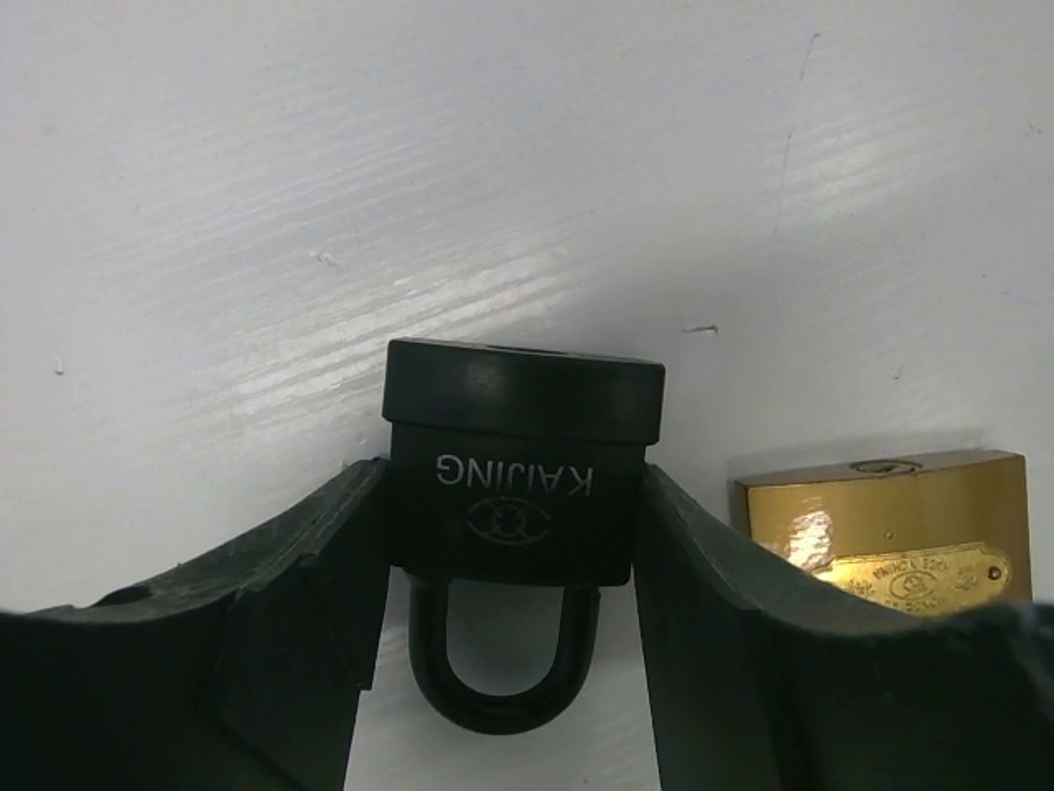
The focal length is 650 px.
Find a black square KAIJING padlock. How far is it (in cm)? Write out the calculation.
Position in the image: (517, 444)
Opposite edges: (391, 456), (640, 475)
Span in the image = sqrt((640 - 391)**2 + (475 - 456)**2) = 250 px
Physical span ~ 5.1 cm
Depth = focal length * physical span / span in the image = 650 * 5.1 / 250 = 13.3 cm
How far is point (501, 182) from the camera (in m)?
0.151
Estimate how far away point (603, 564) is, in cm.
13.2
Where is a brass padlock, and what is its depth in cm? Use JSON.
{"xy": [919, 534], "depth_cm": 14.4}
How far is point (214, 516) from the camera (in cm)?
15.3
